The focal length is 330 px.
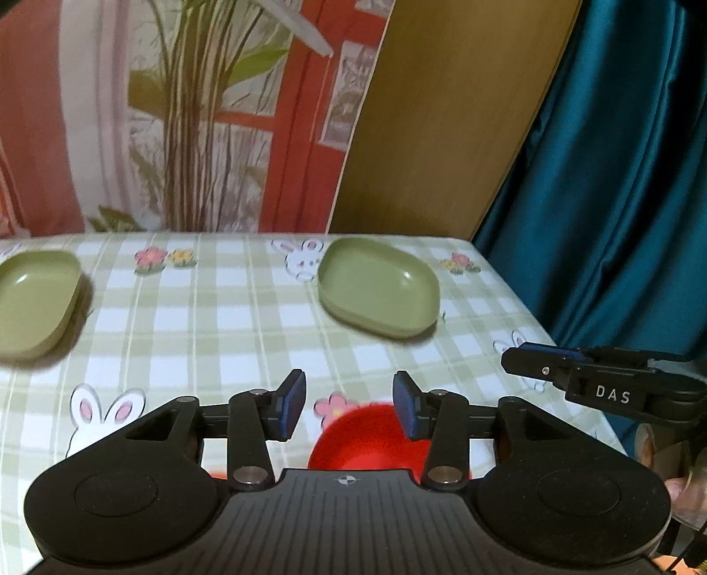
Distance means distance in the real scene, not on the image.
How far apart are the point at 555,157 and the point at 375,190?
0.325m

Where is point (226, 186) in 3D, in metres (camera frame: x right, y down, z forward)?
(-0.165, -0.151, 0.415)

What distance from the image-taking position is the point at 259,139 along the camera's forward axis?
37.4 cm

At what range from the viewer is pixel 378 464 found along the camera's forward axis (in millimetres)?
230

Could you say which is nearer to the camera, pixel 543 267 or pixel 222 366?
pixel 222 366

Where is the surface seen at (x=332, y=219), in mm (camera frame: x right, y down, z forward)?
(-23, -131, 549)

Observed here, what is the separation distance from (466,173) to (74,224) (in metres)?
0.647

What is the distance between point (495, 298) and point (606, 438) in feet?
0.919

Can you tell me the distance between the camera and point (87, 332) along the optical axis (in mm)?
249

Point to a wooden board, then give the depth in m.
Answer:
(433, 133), 0.463 m

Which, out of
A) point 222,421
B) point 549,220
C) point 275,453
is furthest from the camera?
point 549,220

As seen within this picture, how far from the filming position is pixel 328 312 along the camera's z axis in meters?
0.365

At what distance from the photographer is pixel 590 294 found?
44.6 centimetres

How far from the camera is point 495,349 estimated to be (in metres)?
0.389

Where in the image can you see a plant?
[195,133]

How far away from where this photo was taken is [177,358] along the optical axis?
0.879 ft

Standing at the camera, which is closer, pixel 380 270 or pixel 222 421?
pixel 222 421

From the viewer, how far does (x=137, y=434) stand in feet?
0.223

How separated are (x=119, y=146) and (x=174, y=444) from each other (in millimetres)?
416

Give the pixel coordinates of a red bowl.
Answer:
[363, 442]

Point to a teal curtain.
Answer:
(619, 177)
